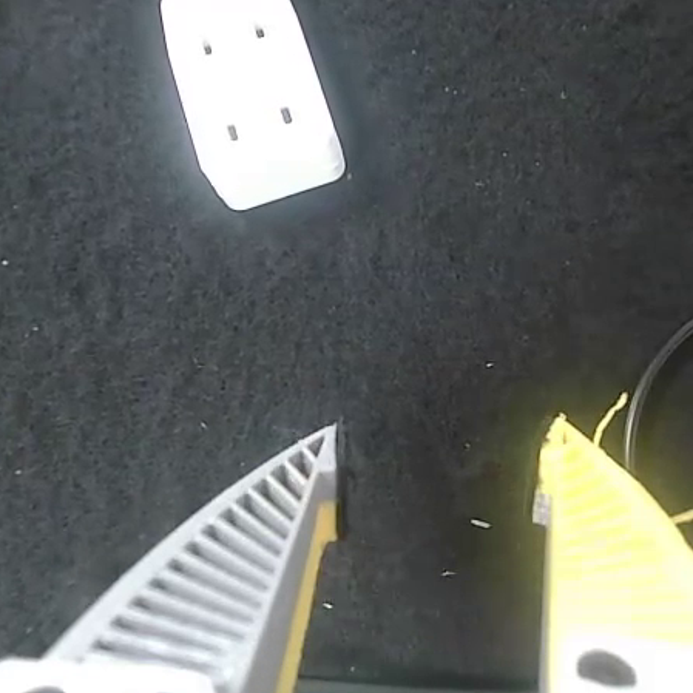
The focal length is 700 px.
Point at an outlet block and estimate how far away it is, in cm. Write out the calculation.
Pixel: (250, 88)
Endpoints: (182, 108), (314, 65)
Apparent size = √((314 − 182)² + (108 − 65)²) = 139 px
Actual size ≈ 2.9 cm
Distance = focal length × actual size ÷ apparent size = 700 × 2.9 ÷ 139 = 14.6 cm
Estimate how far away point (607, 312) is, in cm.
16.5
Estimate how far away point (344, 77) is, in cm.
17.5
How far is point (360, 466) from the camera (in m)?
0.15
